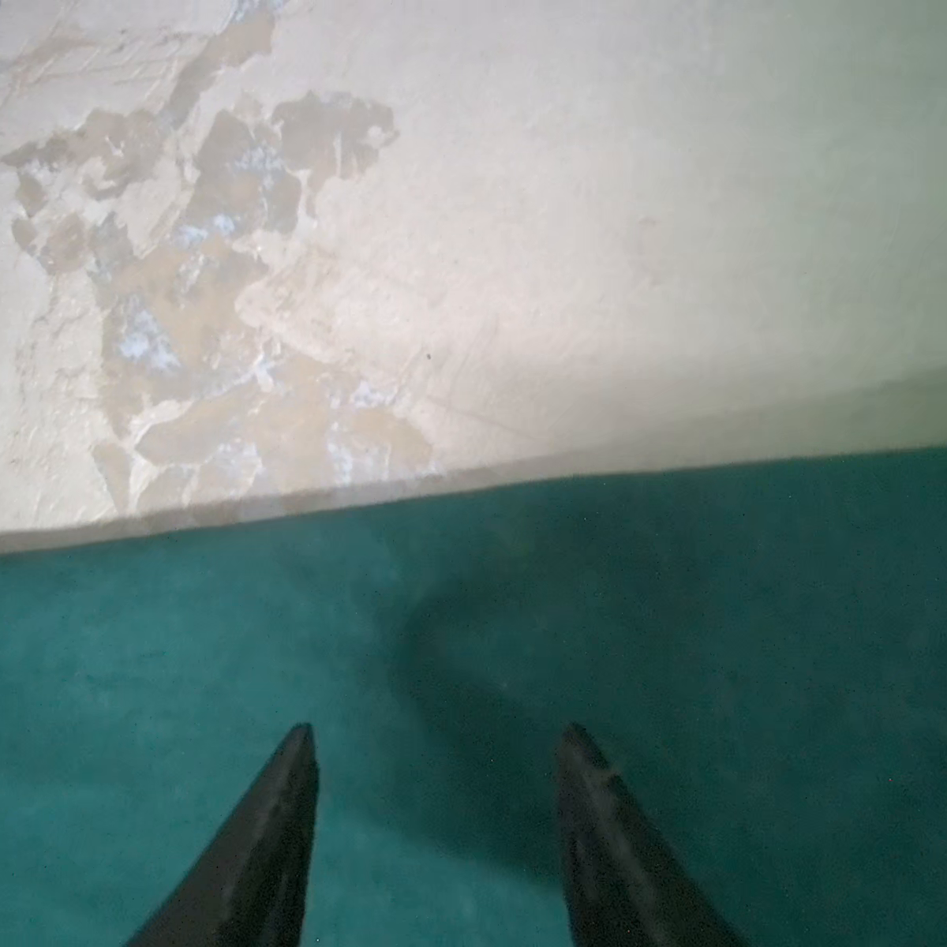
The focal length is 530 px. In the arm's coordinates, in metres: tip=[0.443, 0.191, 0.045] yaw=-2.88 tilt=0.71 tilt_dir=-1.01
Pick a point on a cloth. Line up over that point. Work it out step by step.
Cloth: at (875, 662)
Going straight down, the gripper lands at: (456, 739)
Error right in the picture ≈ 0.079 m
Error up in the picture ≈ 0.017 m
Picture right, in the arm's axes = (cos(yaw), sin(yaw)) = (cos(-2.88), sin(-2.88)) = (-0.966, -0.259)
Picture up, in the arm's axes = (-sin(yaw), cos(yaw)) = (0.259, -0.966)
Move = error right × picture right + error up × picture up = 0.079 × (-0.966, -0.259) + 0.017 × (0.259, -0.966) = (-0.072, -0.037) m
Goal = tip + move = (0.443, 0.191) + (-0.072, -0.037) = (0.371, 0.154) m
Distance to move = √((-0.072)² + (-0.037)²) = 0.081 m
Lined up before the move (within 0.02 m)? 0.081 ≥ 0.02, so no
